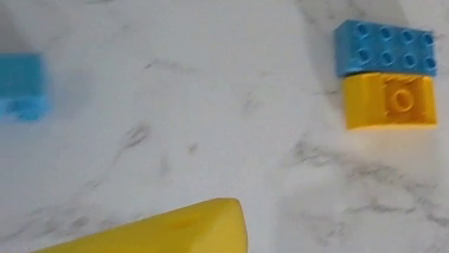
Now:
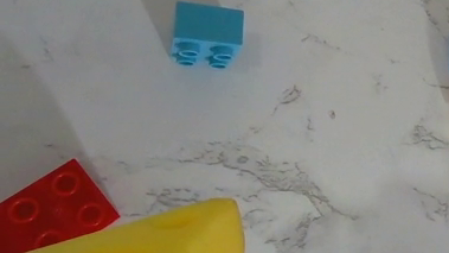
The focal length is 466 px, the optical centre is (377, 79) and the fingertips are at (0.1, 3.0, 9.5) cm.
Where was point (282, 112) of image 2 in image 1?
[127, 157]
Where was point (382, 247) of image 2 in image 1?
out of view
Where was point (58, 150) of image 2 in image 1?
out of view
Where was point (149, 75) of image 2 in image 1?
out of view
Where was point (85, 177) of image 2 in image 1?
out of view
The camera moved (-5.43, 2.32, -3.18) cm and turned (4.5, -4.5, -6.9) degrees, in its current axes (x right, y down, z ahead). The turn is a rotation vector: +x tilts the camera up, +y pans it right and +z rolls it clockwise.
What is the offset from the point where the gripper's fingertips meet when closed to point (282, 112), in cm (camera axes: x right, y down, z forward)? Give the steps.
Match in image 1: (127, 157)
Lens distortion: small
With the camera's turn undone = (127, 157) rotated by (-4.5, 4.5, 6.9) degrees = (160, 163)
Shift in x = 160 - 282 = -122 px
Pixels from centre = 160 - 377 = -217 px
Depth = (focal length · move right - pixels from centre · move ahead) / shift = (466 · (-5.43) - (-217) · (-3.18)) / (-122) = (-2530.38 - 690.06) / (-122) = -3220.44 / (-122) = 26.4 cm
Right of the camera = (x - centre x) · depth / focal length = (282 - 377) · 26.4 / 466 = -5.4 cm
Down from the camera = (y - centre y) · depth / focal length = (112 - 79) · 26.4 / 466 = 1.9 cm
From the fingertips = (right, down, depth) - fingertips = (-5.4, 1.9, 26.4) - (0.1, 3.0, 9.5) = (-5.5, -1.1, 16.9) cm
If I closed now, would that point be between the fingertips? no
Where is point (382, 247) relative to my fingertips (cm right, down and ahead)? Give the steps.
Match in image 1: out of view, so can't triangulate
Depth by eye ≈ 26.5 cm
Right of the camera = (x - centre x) · depth / focal length = (382 - 377) · 26.5 / 466 = 0.3 cm
Down from the camera = (y - centre y) · depth / focal length = (247 - 79) · 26.5 / 466 = 9.6 cm
From the fingertips = (right, down, depth) - fingertips = (0.3, 9.6, 26.5) - (0.1, 3.0, 9.5) = (0.2, 6.6, 17.0) cm
If I closed now, would that point be between the fingertips? no
